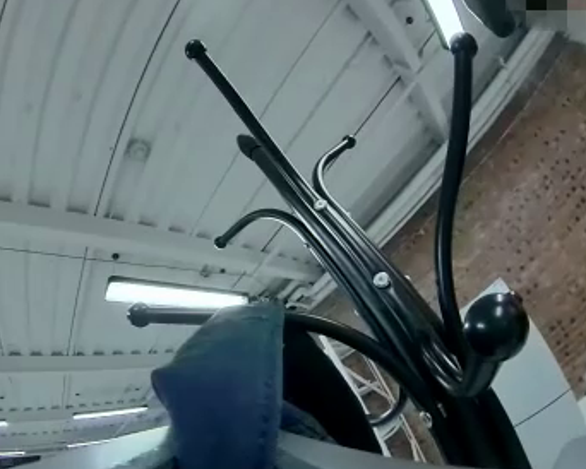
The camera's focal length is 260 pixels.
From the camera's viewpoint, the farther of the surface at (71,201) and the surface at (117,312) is the surface at (117,312).
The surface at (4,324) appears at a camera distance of 1.21 m.
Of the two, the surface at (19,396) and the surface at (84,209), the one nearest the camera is the surface at (84,209).
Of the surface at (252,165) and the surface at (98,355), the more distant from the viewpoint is the surface at (98,355).
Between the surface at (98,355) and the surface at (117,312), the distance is 0.85 m.
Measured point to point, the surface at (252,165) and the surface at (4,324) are 2.45 m apart.
